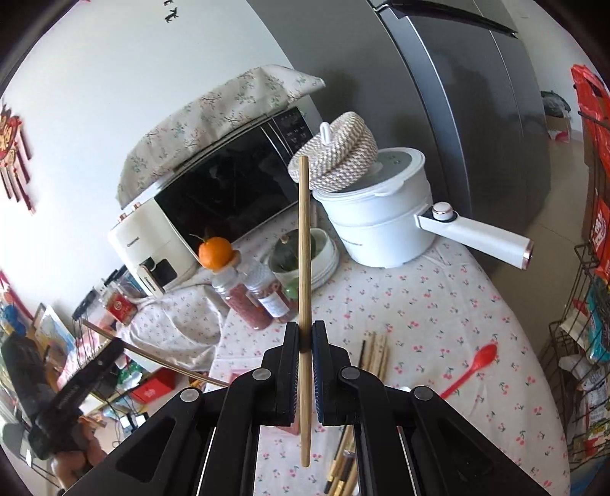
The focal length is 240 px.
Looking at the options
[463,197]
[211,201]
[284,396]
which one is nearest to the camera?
[284,396]

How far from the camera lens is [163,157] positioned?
0.438 meters

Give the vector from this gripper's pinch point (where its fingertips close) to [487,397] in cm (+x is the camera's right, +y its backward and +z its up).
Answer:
(22.5, -6.5, -12.5)

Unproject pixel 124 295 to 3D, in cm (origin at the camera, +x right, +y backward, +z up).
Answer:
(-66.9, -66.9, -10.1)

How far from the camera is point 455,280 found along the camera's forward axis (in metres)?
0.354

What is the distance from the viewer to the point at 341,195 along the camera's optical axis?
1.251 ft

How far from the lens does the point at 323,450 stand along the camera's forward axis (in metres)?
0.251

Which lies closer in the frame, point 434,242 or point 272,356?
point 272,356

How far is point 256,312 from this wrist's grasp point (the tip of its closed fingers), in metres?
0.364

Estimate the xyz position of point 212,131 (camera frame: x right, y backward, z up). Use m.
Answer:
(-0.226, -0.463, 0.328)

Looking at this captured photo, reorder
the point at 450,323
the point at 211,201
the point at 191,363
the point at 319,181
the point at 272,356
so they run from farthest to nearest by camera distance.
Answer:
the point at 191,363 > the point at 211,201 > the point at 319,181 > the point at 450,323 > the point at 272,356

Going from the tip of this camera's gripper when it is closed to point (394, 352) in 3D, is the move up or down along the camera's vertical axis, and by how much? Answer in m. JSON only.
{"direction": "down", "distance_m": 0.091}

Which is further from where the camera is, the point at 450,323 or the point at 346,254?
the point at 346,254

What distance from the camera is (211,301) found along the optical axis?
0.660 metres

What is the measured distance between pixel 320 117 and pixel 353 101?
28.2 cm

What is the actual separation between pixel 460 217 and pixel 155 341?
903 mm

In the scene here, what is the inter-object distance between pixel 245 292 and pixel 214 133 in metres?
0.388

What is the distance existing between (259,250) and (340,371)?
628 mm

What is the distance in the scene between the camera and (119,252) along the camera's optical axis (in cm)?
57.4

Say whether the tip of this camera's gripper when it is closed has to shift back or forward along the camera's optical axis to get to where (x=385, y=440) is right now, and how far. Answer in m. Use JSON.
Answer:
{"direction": "back", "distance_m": 0.081}

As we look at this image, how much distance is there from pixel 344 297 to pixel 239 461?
0.429 m

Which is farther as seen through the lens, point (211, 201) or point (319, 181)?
point (211, 201)

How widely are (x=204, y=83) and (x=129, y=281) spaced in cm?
79.5

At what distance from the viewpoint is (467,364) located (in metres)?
0.245

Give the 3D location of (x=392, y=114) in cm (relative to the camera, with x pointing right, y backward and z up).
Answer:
(21.3, -46.4, 38.1)

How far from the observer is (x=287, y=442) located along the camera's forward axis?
0.280 metres

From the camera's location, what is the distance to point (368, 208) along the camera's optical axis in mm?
363
